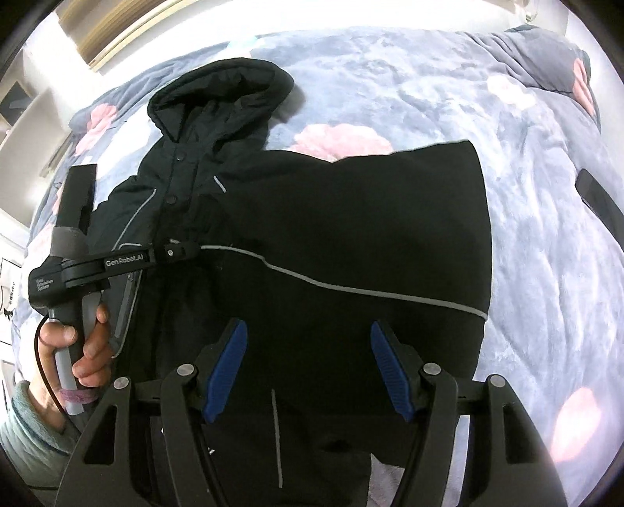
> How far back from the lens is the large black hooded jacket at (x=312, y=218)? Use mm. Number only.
224
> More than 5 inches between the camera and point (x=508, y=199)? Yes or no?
yes
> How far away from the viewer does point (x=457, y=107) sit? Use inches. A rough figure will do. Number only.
11
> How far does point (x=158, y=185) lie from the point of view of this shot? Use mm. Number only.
282
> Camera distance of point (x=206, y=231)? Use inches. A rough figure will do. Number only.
10
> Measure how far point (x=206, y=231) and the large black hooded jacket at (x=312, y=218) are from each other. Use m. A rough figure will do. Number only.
0.12
